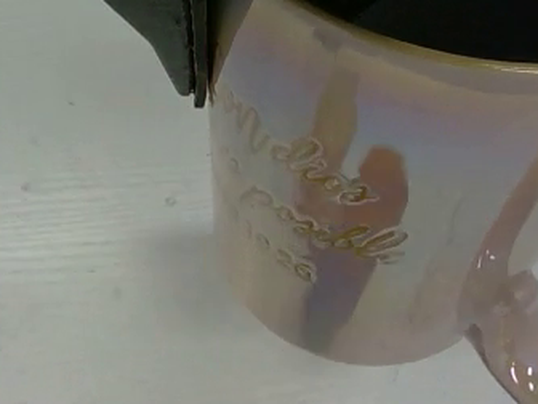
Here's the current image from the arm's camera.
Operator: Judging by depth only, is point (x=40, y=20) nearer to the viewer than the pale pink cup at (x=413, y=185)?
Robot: no
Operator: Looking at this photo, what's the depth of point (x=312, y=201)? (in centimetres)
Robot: 11.5
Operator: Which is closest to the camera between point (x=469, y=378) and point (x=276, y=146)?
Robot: point (x=276, y=146)
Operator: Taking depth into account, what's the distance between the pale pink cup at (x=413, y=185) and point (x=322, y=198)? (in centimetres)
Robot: 1.6
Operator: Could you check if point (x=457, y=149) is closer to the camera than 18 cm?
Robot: yes
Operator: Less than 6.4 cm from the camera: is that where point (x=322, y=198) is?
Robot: no
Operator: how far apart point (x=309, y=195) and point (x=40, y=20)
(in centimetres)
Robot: 23.7
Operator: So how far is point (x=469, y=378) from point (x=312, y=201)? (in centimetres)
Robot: 20.2
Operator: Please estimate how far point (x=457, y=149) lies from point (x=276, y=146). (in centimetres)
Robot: 3.0
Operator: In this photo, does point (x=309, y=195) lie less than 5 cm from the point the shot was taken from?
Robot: no
